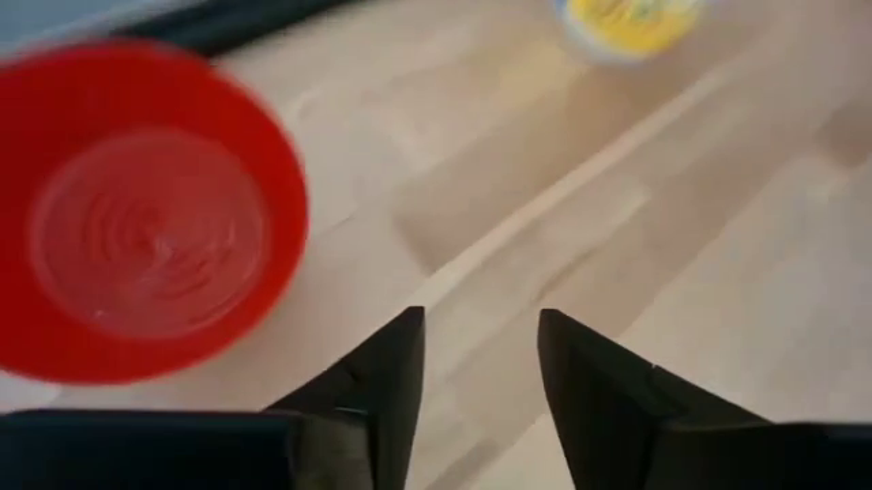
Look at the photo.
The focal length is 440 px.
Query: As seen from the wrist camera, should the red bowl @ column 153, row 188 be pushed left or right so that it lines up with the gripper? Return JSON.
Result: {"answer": "right"}
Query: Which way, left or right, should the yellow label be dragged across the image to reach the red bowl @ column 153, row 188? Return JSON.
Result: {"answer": "left"}
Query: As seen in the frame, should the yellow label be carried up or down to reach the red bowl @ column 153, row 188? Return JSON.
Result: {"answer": "down"}
